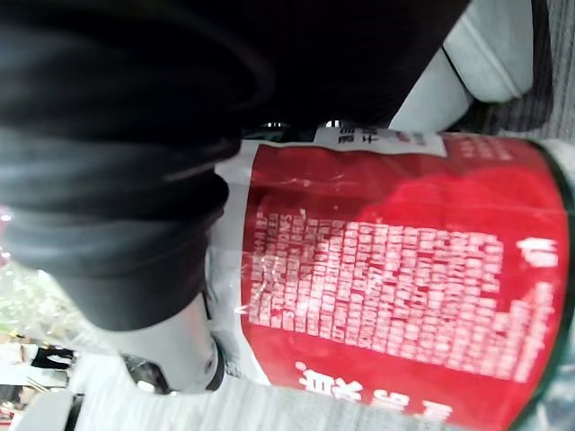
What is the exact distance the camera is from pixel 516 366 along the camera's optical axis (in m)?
0.066

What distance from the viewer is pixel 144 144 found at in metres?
0.047

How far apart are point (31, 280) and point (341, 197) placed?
0.316ft

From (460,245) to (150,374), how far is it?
8.7 cm

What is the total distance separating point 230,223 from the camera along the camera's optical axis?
0.075 metres

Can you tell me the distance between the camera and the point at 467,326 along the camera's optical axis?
6.7 cm

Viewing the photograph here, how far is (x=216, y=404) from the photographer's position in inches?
36.43

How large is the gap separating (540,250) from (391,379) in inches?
1.95

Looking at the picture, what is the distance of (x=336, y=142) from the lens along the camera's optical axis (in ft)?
0.252

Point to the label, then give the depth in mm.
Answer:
(396, 288), 70 mm

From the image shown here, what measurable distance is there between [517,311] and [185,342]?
0.272ft

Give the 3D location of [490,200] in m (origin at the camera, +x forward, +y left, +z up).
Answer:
(0.067, -0.052, 0.006)

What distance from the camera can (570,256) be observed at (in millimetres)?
63

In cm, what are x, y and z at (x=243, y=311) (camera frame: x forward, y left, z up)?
(8.1, 1.1, -2.5)

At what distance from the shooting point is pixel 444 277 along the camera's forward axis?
0.221 ft
